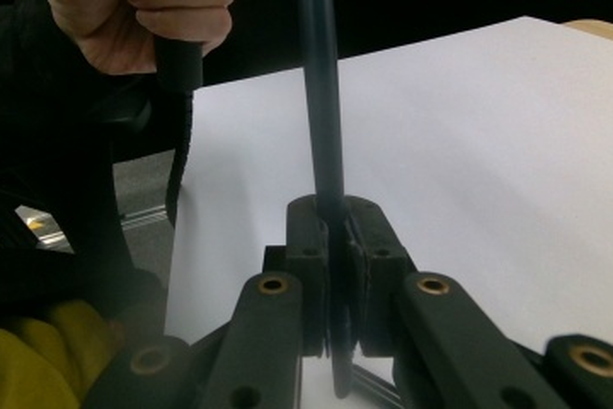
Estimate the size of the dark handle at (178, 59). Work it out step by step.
Actual size ≈ 2.4 cm
Endpoints: (178, 41), (178, 91)
Apparent size = 91 − 41 = 50 px
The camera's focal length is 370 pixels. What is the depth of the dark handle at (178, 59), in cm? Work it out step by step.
Distance = focal length × actual size / apparent size = 370 × 2.4 / 50 = 17.8 cm
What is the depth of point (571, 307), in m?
0.19
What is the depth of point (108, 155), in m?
0.41
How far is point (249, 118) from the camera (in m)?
0.42
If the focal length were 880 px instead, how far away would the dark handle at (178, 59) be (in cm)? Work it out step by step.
Distance = focal length × actual size / apparent size = 880 × 2.4 / 50 = 42.2 cm
